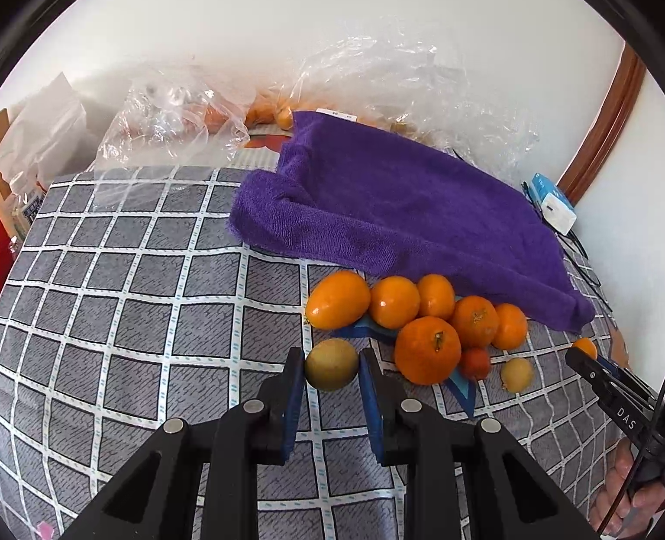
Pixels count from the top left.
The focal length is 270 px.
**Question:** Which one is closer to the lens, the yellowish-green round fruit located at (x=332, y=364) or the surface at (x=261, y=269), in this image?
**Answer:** yellowish-green round fruit located at (x=332, y=364)

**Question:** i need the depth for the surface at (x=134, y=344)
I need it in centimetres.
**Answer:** 12.2

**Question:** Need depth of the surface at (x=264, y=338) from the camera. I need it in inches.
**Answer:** 5.8

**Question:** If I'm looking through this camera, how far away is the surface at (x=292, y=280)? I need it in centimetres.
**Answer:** 17.7

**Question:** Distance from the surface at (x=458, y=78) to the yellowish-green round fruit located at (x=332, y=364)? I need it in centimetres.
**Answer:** 48.6

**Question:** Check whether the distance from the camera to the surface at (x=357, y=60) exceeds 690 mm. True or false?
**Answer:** False

